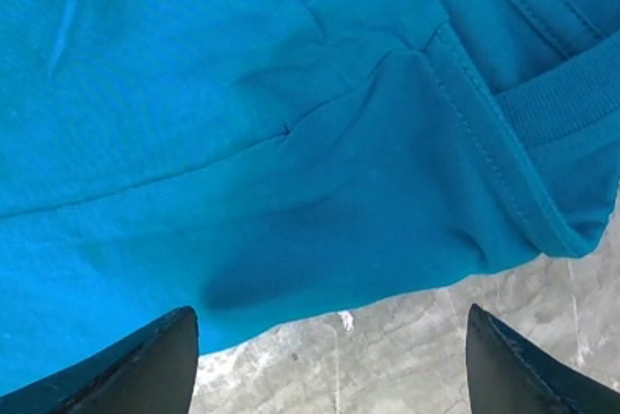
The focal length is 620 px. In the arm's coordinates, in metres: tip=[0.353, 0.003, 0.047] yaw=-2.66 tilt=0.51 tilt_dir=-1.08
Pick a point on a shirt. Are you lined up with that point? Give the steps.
Shirt: at (150, 63)
Going straight down, the gripper lands at: (333, 287)
Gap right in the picture ≈ -0.044 m
Gap up in the picture ≈ 0.059 m
Picture right, in the arm's axes = (cos(yaw), sin(yaw)) = (cos(-2.66), sin(-2.66)) = (-0.886, -0.463)
Picture up, in the arm's axes = (-sin(yaw), cos(yaw)) = (0.463, -0.886)
Move = gap right × picture right + gap up × picture up = -0.044 × (-0.886, -0.463) + 0.059 × (0.463, -0.886) = (0.066, -0.032) m
New position = tip + move = (0.353, 0.003) + (0.066, -0.032) = (0.419, -0.029) m
Distance to move = √(0.066² + (-0.032)²) = 0.073 m
Lined up (within 0.02 m)? 0.073 ≥ 0.02, so no
